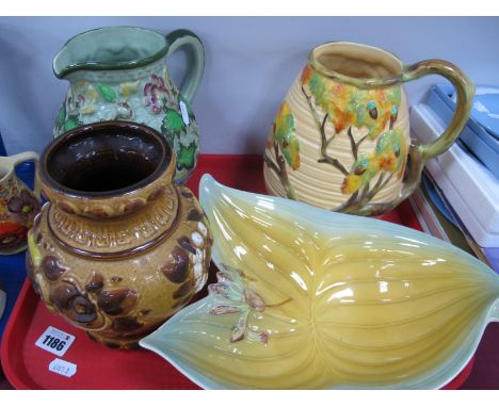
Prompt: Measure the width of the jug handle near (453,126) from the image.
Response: Approximately 77 mm.

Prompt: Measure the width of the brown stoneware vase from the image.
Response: Approximately 189 mm.

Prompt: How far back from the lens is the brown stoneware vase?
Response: Approximately 566 mm.

